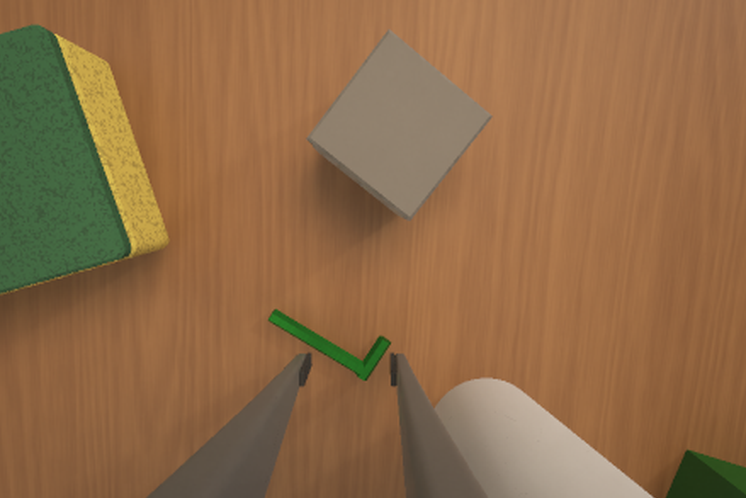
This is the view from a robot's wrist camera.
- What offset, measured in the gripper's frame, separates the fingertips from the cup (centimeters)? No need to be exact. Return JSON. Count right and up and forward as positive.
- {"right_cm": 5, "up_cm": 0, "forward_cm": -6}
- teleop check: sideways distance from claw to the point at (252, 172) (centimeters)? No need to be exact. Return JSON. Positive means right.
- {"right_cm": -4}
- I need the offset from my fingertips to the cube at (398, 126) along my own left/right, up/down and forward/back axes. (in centimeters) No need to be exact. Return JSON. Use signs: + is right and up and forward.
- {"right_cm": 2, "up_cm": 8, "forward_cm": -3}
- Along the gripper's pointing direction, how far is the fingertip plane from the point at (213, 12) (centimeters)? No need to be exact. Return JSON.
- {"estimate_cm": 1}
- Work out how far the hex key is from the camera's viewpoint. (in centimeters) No need to be exact. Return JSON.
- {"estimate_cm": 17}
- how far ahead along the gripper direction is the point at (252, 172)
(in centimeters) No need to be exact. Return JSON.
- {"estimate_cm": 1}
